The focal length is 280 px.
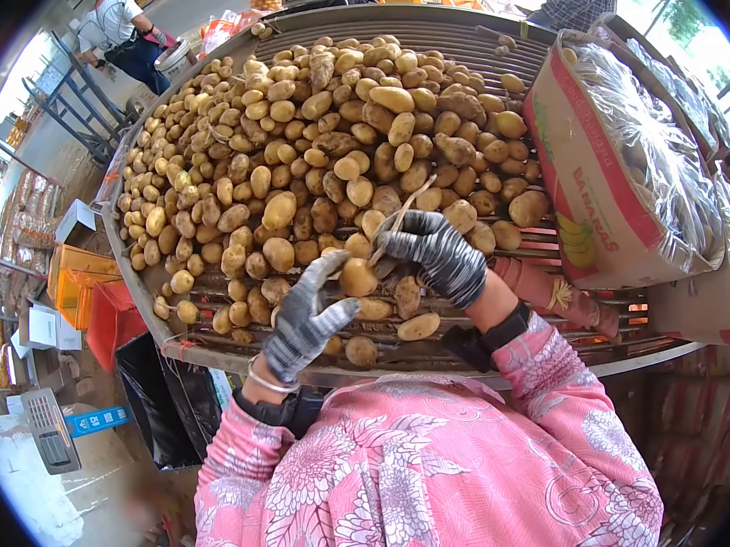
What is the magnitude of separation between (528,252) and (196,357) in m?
0.65

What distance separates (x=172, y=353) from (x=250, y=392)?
12.89 inches

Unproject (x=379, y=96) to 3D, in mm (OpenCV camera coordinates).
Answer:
(22, -294, 396)

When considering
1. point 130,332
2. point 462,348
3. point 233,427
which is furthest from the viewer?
point 130,332

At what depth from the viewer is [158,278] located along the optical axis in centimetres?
54.1

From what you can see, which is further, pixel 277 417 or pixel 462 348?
pixel 462 348

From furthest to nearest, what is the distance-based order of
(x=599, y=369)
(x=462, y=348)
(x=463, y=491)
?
(x=599, y=369)
(x=462, y=348)
(x=463, y=491)

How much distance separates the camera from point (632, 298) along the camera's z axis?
426 mm

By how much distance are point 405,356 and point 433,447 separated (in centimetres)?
27.2

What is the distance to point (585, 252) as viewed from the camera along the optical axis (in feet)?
1.12

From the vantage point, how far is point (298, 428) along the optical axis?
28.5 centimetres

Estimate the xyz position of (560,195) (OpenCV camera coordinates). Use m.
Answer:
(0.328, -0.134, 0.374)

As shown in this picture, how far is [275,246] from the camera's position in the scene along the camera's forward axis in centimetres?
43.9

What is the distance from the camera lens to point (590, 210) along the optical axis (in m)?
0.30

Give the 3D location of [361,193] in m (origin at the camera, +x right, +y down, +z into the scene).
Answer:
(-0.006, -0.126, 0.428)

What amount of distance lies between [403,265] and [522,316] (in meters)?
0.15

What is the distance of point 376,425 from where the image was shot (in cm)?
22.6

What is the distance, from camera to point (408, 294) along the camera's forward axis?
42.9 cm

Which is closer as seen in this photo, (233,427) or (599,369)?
(233,427)

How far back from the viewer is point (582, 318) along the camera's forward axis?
386mm

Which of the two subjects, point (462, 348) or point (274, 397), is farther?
point (462, 348)

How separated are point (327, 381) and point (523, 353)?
13.20 inches

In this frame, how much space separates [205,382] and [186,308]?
1.158 feet
